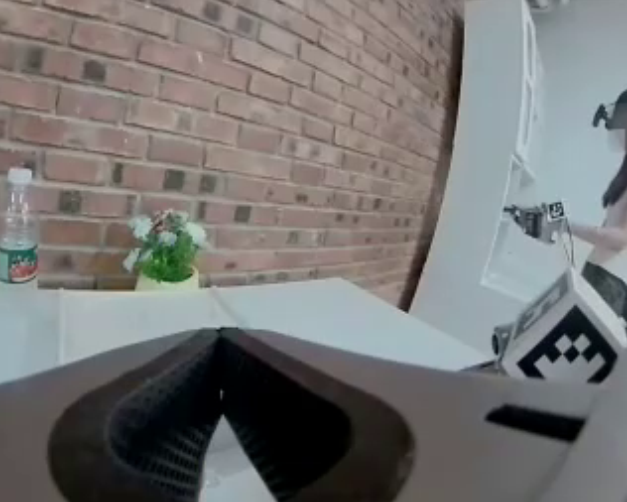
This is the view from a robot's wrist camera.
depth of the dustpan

not in view

So how far away from us is the small potted plant in this picture?

17.3in

